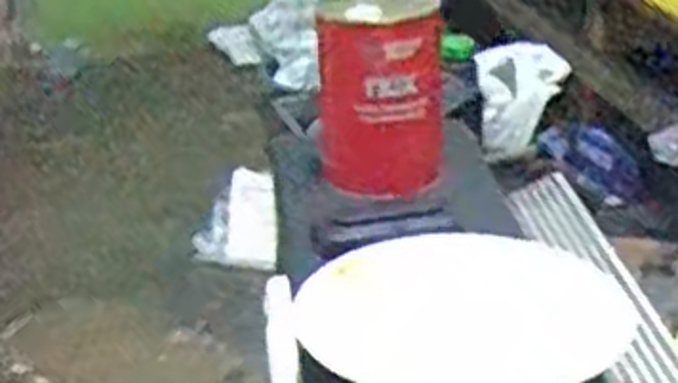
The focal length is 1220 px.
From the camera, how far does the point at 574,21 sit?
1734 millimetres

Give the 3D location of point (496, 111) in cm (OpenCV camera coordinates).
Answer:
(20.9, -10.7, 165.6)

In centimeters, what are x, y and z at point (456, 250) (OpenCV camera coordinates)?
(7.9, 4.0, 83.3)

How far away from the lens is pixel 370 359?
2.736 feet

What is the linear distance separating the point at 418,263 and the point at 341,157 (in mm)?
146

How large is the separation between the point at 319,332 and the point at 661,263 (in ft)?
2.285

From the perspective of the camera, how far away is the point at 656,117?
146.6cm

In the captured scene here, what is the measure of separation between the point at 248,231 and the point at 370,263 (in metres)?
0.932

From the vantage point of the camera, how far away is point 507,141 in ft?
5.493

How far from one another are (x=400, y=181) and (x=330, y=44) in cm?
12.6

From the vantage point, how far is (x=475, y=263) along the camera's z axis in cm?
84.0

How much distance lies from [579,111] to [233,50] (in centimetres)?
71.6

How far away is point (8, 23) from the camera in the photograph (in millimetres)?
1931

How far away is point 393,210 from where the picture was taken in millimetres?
982

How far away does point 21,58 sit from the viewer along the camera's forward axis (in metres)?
1.930

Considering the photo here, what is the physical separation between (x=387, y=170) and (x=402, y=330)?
166 mm

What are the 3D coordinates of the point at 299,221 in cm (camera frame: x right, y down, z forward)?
(-3.2, 2.5, 99.5)

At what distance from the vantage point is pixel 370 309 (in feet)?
2.717
